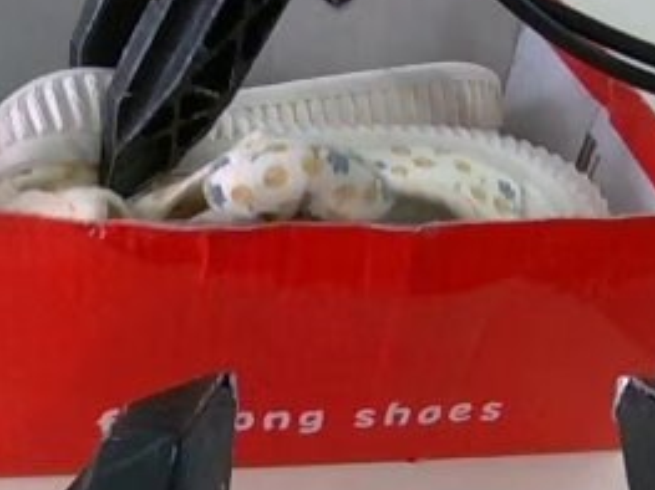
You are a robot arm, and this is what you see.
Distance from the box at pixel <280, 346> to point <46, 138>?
My estimate is 3.1 inches.
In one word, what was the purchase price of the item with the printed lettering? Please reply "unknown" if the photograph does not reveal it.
Unknown
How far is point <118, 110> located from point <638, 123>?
I get 5.6 inches.
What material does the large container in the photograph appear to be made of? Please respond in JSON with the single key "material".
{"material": "cardboard"}
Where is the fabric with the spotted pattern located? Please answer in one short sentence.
The patterned fabric is inside the red box, next to white ridged items.
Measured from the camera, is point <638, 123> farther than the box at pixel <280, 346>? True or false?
True
